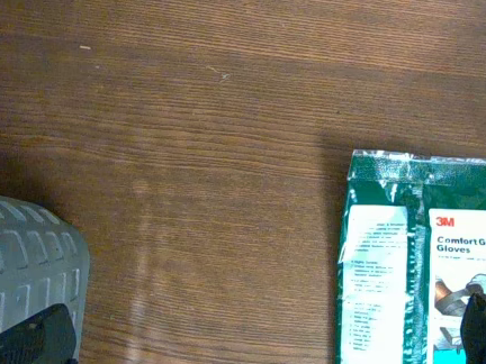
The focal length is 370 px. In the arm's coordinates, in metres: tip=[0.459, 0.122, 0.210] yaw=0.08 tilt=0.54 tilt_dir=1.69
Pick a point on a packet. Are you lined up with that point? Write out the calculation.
Packet: pixel (420, 247)
Where the gripper would land: (263, 256)
Offset right in the picture ≈ 0.127 m
Offset up in the picture ≈ 0.009 m
Picture right, in the arm's axes = (cos(yaw), sin(yaw)) = (cos(0.08), sin(0.08)) = (0.997, 0.080)
Picture up, in the arm's axes = (-sin(yaw), cos(yaw)) = (-0.080, 0.997)
Move = offset right · picture right + offset up · picture up = 0.127 · (0.997, 0.080) + 0.009 · (-0.080, 0.997) = (0.126, 0.019) m
Goal = tip + move = (0.459, 0.122) + (0.126, 0.019) = (0.585, 0.141) m
Length of the move = √(0.126² + 0.019²) = 0.127 m
Lined up (within 0.02 m)? 0.127 ≥ 0.02, so no
